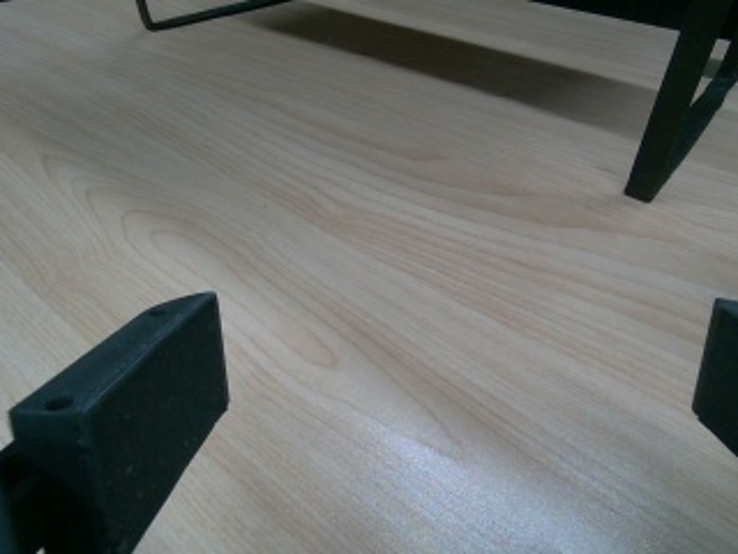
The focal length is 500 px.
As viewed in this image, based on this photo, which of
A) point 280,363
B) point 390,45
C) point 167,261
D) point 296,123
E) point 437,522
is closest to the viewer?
point 437,522

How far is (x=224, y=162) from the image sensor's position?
189mm

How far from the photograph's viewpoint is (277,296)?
0.135 metres

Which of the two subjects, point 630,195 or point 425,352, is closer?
point 425,352

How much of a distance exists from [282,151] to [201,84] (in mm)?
82

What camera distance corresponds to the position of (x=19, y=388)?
0.378ft

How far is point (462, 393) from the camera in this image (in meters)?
0.110

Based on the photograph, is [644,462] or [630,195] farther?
[630,195]

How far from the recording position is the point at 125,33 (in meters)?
0.303

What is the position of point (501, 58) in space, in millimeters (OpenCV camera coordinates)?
(74, -121, 273)

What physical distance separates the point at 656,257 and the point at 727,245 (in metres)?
0.026

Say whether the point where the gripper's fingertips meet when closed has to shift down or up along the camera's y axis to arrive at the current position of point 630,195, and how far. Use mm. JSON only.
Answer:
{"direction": "up", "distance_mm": 37}

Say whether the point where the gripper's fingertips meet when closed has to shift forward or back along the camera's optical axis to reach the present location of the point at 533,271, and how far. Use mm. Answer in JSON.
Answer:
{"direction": "forward", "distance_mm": 29}

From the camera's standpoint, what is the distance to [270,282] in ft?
0.456

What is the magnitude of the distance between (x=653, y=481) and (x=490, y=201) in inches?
3.91

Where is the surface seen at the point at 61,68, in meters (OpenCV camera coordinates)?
(-0.152, -0.103, 0.260)

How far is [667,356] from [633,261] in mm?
36

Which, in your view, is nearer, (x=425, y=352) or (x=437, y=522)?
(x=437, y=522)

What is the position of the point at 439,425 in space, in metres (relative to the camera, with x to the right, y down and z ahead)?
(0.015, 0.031, 0.105)

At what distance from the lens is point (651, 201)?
6.48 inches

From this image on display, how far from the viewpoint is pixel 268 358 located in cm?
11.9

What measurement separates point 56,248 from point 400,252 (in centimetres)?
10.0

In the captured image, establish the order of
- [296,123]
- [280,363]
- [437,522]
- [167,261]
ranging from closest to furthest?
[437,522] < [280,363] < [167,261] < [296,123]

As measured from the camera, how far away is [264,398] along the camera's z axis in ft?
0.366

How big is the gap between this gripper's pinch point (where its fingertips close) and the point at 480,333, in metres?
0.016

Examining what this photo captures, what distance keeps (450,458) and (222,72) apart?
0.746ft

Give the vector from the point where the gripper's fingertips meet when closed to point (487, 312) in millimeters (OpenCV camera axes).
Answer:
(12, 1, 17)
